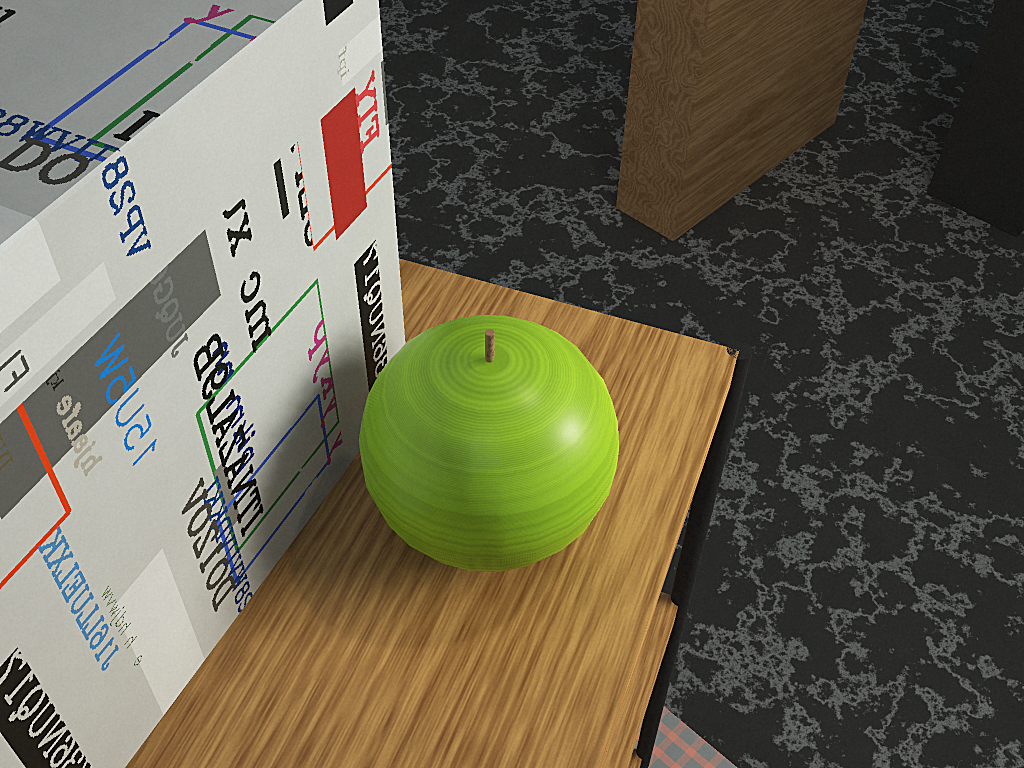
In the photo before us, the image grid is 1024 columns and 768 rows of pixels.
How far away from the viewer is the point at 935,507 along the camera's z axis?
1.680m

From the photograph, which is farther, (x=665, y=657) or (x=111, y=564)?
(x=665, y=657)

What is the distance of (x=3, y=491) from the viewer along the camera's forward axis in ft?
0.694

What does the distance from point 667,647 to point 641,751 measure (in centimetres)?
11.9

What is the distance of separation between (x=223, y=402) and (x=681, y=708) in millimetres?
1283

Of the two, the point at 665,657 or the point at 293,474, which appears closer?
the point at 293,474

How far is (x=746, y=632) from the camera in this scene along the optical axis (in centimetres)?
152.9

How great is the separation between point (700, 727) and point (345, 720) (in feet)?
4.007

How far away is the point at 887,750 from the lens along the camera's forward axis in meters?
1.416

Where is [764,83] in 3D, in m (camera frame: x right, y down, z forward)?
(0.461, -0.549, 2.021)

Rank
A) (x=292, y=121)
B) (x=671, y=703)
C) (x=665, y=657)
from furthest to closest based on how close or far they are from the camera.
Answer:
(x=671, y=703) → (x=665, y=657) → (x=292, y=121)

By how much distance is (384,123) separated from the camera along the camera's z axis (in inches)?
11.96

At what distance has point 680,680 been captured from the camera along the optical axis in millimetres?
1478

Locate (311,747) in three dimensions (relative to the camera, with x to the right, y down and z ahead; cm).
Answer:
(-5.4, 9.7, 29.6)

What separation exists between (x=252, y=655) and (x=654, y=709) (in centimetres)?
33.4

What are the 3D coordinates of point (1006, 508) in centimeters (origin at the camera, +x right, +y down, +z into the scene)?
(75.1, 18.9, 168.1)

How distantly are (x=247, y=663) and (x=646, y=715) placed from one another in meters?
0.345

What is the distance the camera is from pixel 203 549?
0.952 ft

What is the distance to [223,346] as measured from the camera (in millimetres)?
266

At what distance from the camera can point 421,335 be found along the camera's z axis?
317mm

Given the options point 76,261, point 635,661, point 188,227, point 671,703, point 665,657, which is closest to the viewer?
point 76,261

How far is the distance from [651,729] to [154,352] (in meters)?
0.449
